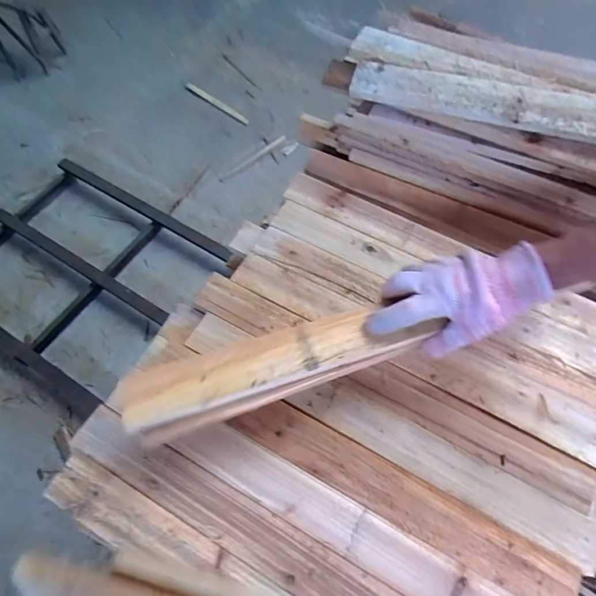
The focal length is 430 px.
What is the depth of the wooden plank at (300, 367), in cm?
43.9
